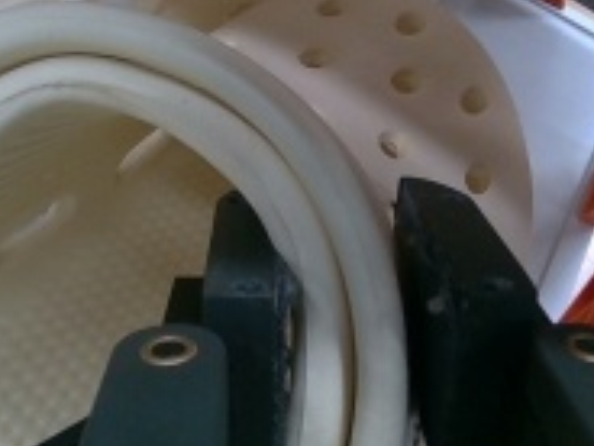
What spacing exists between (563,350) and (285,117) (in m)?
0.041

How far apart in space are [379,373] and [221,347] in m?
0.021

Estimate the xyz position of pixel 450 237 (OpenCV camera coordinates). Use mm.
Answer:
(19, 2, 87)

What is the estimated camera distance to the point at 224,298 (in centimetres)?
7.7

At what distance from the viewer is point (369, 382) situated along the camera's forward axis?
83 mm

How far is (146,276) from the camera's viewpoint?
0.147m

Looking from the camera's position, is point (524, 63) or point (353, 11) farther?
point (524, 63)

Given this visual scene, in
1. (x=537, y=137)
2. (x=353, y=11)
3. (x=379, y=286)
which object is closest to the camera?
(x=379, y=286)

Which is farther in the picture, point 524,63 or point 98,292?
point 524,63

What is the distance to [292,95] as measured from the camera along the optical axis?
8.9cm

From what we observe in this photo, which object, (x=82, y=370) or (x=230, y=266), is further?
(x=82, y=370)

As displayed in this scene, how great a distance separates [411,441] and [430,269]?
2.1cm

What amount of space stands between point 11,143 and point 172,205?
0.061m

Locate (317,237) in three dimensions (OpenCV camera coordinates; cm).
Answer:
(0.3, 0.2, 8.6)

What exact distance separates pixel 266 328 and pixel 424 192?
3.7 cm

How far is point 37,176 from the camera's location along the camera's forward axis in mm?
113

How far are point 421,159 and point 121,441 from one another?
0.350ft

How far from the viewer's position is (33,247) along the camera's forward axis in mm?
132

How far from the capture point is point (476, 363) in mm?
76

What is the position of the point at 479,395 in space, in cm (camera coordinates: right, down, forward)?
(2.0, 1.9, 7.7)

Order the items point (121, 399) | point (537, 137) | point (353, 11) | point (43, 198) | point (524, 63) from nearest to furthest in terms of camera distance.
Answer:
point (121, 399), point (43, 198), point (353, 11), point (537, 137), point (524, 63)

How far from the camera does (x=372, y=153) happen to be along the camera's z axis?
148 millimetres

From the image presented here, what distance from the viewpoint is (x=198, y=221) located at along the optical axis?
156 mm
